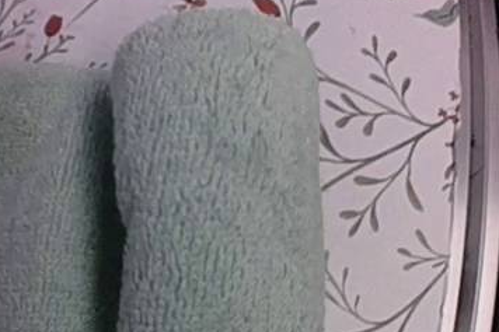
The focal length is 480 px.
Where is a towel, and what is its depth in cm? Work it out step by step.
Pixel: (216, 100)
Endpoints: (121, 290), (323, 284)
Size in pixels = sqrt((323 - 121)^2 + (290 - 284)^2) = 202 px
True size ≈ 3.7 cm
Depth = focal length * true size / size in pixels = 480 * 3.7 / 202 = 8.8 cm
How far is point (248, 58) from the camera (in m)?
0.09
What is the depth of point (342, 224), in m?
0.14
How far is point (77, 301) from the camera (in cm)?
9.6
